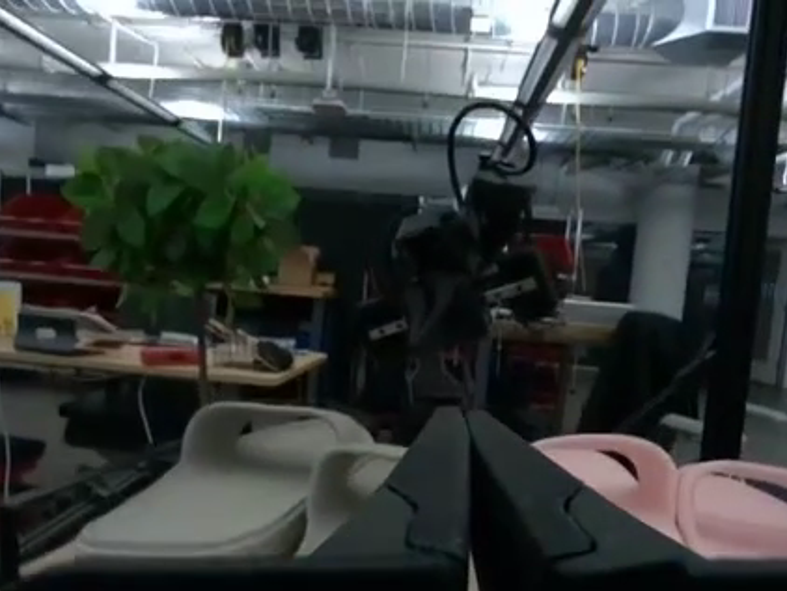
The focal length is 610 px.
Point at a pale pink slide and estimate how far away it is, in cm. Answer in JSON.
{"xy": [707, 502], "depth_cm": 31.2}
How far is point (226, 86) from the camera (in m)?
4.53
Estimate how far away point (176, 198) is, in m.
0.53
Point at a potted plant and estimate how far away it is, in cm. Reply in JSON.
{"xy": [185, 202], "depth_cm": 53.7}
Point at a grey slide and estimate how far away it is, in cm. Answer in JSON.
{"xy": [230, 500], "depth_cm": 31.0}
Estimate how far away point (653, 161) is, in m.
4.60
